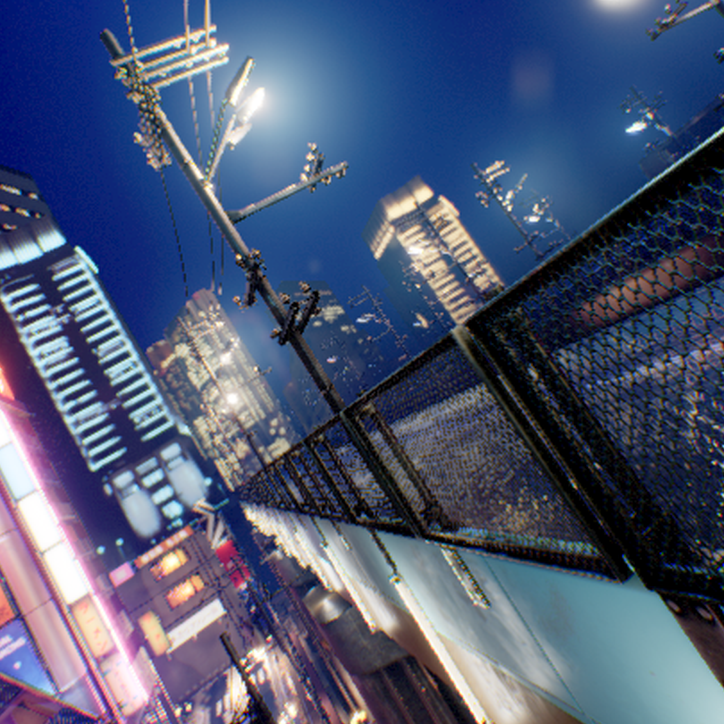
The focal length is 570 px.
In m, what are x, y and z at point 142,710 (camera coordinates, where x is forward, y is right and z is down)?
(38.63, -14.37, 22.26)

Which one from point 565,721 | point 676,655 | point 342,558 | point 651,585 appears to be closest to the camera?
point 651,585

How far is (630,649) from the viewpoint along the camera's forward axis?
2.99 m

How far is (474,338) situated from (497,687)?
4.90m

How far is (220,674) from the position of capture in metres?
54.4

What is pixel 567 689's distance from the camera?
13.4 feet

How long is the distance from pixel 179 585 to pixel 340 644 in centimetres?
4922

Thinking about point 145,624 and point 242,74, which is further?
point 145,624

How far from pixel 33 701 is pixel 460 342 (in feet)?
110

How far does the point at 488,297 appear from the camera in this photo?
94.7 inches

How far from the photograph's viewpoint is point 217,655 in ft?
186

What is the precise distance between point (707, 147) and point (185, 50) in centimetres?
1006

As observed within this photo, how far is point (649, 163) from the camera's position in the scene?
157ft

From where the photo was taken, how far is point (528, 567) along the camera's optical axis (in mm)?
3536

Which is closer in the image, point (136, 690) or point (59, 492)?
point (136, 690)

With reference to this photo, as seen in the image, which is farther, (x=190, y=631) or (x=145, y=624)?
(x=190, y=631)

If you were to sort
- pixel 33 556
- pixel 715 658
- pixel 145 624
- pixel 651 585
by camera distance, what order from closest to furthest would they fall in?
pixel 651 585 → pixel 715 658 → pixel 33 556 → pixel 145 624

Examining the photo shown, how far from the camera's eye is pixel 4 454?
3493cm

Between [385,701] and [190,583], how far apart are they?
160 feet

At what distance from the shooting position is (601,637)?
126 inches

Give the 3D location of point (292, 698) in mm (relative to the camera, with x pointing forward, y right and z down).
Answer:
(38783, -4637, 21264)

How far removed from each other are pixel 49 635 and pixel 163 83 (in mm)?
33514

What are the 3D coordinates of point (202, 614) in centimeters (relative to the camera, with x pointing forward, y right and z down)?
(5700, -1555, 2390)
